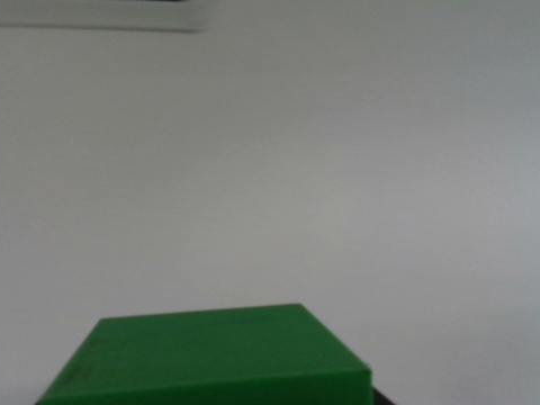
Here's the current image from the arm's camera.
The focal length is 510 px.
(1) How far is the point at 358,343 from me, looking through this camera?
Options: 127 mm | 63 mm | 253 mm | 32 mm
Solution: 253 mm
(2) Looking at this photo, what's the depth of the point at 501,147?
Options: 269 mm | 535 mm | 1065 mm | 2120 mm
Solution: 269 mm
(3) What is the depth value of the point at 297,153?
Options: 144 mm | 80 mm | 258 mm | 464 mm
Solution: 258 mm
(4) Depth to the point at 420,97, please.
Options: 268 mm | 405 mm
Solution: 268 mm
